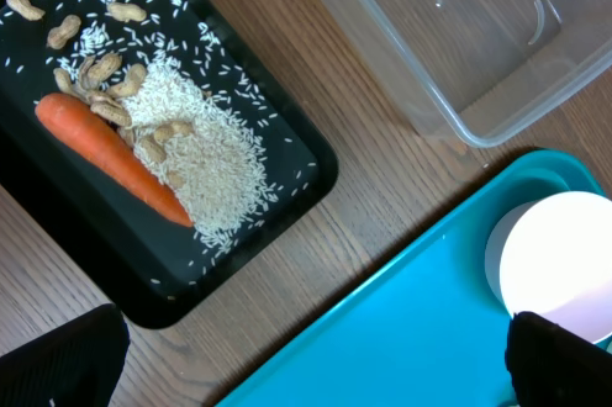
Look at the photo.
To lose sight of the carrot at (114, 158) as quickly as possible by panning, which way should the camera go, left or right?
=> right
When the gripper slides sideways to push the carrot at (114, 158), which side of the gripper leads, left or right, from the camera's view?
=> left
